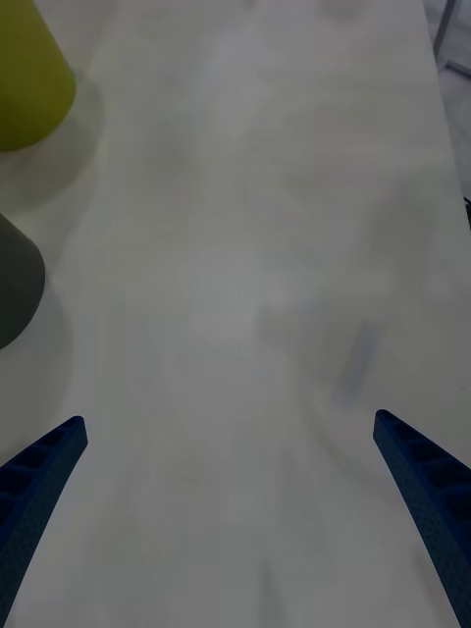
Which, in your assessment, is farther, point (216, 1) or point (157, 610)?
point (216, 1)

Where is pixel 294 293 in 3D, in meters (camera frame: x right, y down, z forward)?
(0.055, -0.020, 0.351)

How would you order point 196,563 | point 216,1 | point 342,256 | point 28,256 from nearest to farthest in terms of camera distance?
point 196,563 → point 342,256 → point 28,256 → point 216,1

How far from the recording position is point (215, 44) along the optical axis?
0.464 metres

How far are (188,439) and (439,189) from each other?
1.050 ft

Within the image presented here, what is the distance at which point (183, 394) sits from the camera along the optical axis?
34.6 cm

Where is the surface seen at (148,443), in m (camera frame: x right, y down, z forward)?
(-0.076, 0.112, 0.340)

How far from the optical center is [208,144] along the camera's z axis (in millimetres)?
421

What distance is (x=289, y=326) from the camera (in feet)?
1.127

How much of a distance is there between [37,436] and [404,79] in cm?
51.1

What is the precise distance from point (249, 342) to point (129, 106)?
13.15 inches

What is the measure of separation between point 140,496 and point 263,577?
11.8 cm

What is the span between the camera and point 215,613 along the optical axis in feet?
0.958

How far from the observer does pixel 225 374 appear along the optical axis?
1.125 feet

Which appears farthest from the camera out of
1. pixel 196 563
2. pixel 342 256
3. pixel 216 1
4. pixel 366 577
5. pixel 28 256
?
pixel 216 1

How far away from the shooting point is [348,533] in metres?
0.288

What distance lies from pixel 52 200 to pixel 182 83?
0.679 ft

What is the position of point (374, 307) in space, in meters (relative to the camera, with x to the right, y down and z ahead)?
(0.121, -0.007, 0.333)

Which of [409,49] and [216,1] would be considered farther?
[216,1]

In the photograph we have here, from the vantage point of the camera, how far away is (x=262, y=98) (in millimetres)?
424

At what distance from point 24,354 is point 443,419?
0.393m

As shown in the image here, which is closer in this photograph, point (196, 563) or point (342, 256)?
point (196, 563)

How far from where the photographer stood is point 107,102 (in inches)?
18.73
